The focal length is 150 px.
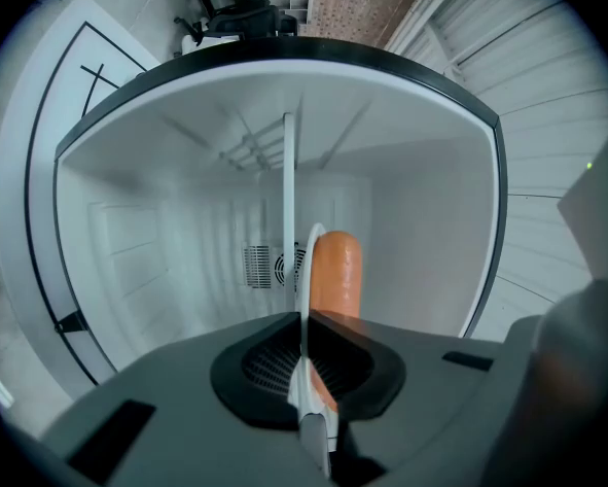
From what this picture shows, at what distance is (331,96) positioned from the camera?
0.07 meters

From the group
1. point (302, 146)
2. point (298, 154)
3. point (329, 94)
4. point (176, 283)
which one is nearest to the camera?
point (329, 94)

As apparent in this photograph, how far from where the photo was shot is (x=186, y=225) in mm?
244

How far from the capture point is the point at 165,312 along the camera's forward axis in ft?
0.68

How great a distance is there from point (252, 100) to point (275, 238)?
0.676 ft

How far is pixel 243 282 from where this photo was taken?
10.89 inches

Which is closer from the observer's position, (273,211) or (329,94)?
(329,94)

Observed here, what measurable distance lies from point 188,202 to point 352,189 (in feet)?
0.95

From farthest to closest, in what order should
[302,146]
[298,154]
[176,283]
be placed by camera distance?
[176,283] > [298,154] > [302,146]

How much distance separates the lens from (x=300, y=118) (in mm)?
94

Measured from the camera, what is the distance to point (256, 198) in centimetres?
24.5

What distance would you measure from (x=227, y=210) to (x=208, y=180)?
63mm

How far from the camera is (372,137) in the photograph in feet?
0.37

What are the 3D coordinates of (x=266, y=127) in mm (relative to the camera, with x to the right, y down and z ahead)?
(-29, -92, 103)

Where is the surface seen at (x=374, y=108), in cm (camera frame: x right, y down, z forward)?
(4.7, -8.7, 7.6)

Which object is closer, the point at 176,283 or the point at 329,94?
the point at 329,94

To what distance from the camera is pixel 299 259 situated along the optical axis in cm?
26.5

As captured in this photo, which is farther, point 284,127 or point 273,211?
point 273,211

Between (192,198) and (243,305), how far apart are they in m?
0.22

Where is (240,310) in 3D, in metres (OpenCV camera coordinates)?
(-0.128, 0.137, 0.289)

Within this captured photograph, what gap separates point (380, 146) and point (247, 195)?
0.20 m

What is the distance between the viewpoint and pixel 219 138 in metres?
0.11

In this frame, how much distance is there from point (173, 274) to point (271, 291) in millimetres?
192
